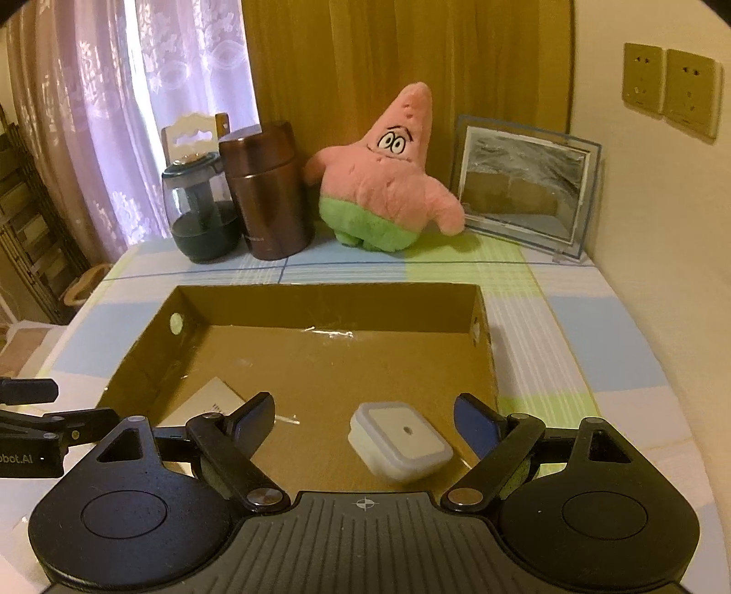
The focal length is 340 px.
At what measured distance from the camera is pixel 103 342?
0.380 metres

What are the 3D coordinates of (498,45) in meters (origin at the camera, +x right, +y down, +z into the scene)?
(0.194, -0.395, 0.354)

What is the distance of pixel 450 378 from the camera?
308mm

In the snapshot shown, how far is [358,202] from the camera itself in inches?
16.14

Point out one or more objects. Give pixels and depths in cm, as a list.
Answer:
- cardboard box (329, 302): 34.3 cm

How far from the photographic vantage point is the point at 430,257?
0.455 metres

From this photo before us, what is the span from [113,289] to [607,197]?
2.602 ft

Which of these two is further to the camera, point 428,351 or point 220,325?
point 220,325

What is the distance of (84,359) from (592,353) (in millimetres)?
639

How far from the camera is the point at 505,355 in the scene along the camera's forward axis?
32.2cm

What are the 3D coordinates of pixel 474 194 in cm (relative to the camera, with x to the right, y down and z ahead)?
(16.2, -18.1, 47.1)

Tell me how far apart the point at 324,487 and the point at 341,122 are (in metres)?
0.472

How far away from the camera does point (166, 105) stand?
106.4 cm

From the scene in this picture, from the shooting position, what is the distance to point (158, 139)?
3.760 ft

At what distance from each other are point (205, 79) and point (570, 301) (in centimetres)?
142.7

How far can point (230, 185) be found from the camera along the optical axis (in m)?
0.431

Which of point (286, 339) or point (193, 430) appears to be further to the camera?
point (286, 339)

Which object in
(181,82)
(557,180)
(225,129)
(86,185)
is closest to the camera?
(557,180)
